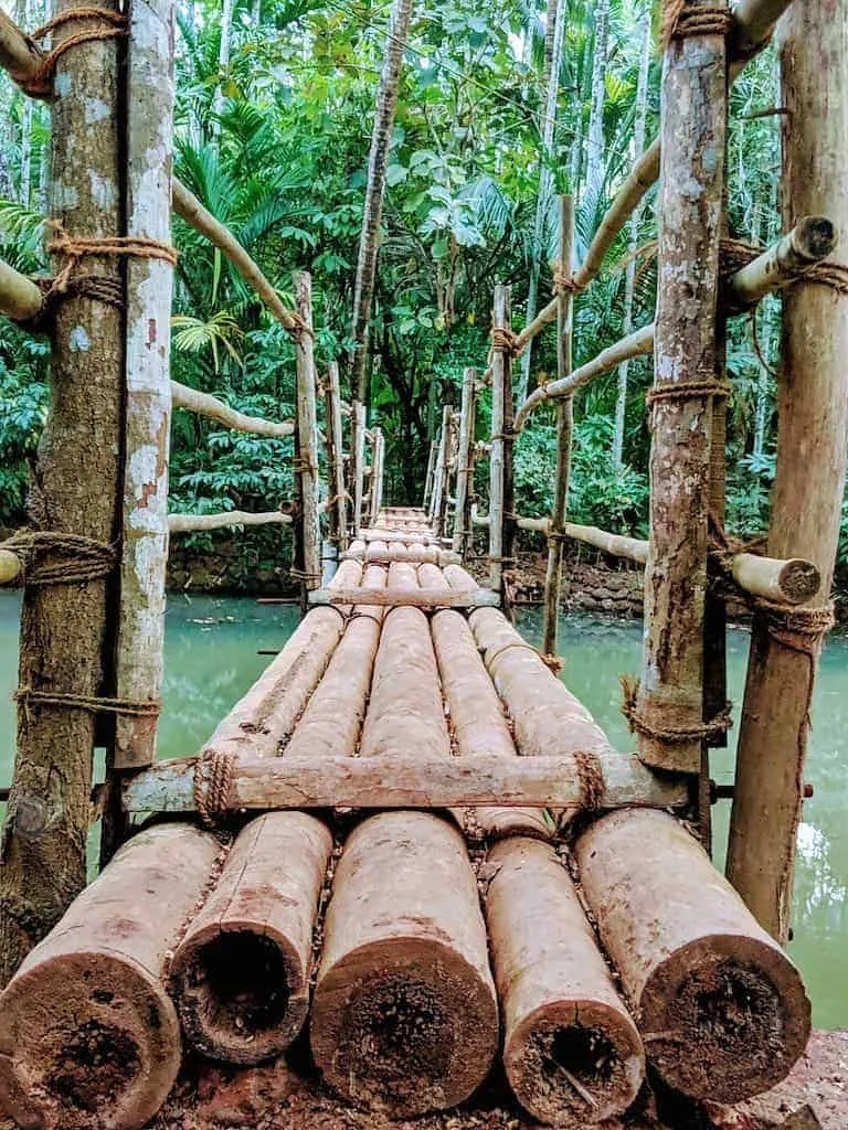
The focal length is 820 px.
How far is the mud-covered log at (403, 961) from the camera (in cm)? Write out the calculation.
Endpoints: (405, 810), (403, 1114)
Actual span ≈ 34.0 cm
Span in the image = √((405 − 403)² + (1114 − 810)²) = 304 px
Depth = focal length × actual span ÷ span in the image = 820 × 34.0 ÷ 304 = 91.7 cm
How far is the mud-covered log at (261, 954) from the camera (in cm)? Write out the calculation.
Endpoints: (272, 811), (234, 1063)
Actual span ≈ 29.6 cm
Span in the image = √((272 − 234)² + (1063 − 811)²) = 255 px
Depth = focal length × actual span ÷ span in the image = 820 × 29.6 ÷ 255 = 95.2 cm
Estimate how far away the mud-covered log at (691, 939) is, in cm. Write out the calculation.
Endpoints: (633, 808), (748, 1100)
Actual span ≈ 35.8 cm
Span in the image = √((748 − 633)² + (1100 − 808)²) = 314 px
Depth = focal length × actual span ÷ span in the image = 820 × 35.8 ÷ 314 = 93.5 cm
